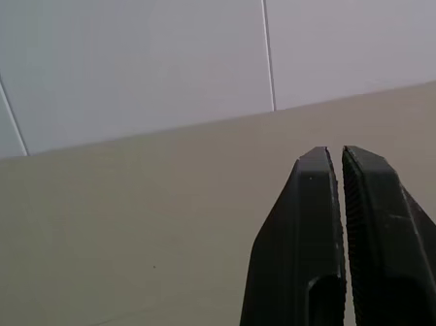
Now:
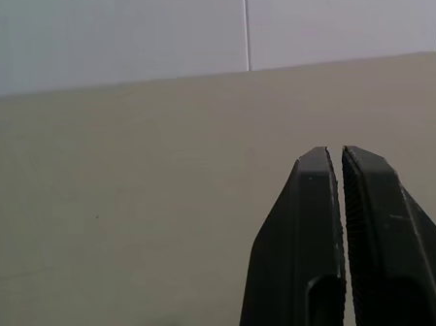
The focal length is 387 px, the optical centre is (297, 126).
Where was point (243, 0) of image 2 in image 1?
[263, 44]
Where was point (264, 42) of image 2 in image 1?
[285, 81]
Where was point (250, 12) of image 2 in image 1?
[270, 54]
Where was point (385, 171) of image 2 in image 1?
on the gripper
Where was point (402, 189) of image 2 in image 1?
on the gripper
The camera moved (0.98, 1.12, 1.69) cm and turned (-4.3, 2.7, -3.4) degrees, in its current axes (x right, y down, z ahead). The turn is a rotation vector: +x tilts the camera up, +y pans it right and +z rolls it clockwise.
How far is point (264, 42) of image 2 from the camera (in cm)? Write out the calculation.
Match in image 1: (285, 81)
Lens distortion: small
With the camera's turn undone = (285, 81) rotated by (4.3, -2.7, 3.4) degrees = (270, 50)
Disparity in y = 50 - 42 = 8 px, too small to triangulate
Depth: about 65.3 cm
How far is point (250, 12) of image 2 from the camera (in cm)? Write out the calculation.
Match in image 1: (270, 54)
Lens distortion: small
With the camera's turn undone = (270, 54) rotated by (4.3, -2.7, 3.4) degrees = (256, 21)
Disparity in y = 21 - 12 = 9 px, too small to triangulate
Depth: about 62.2 cm
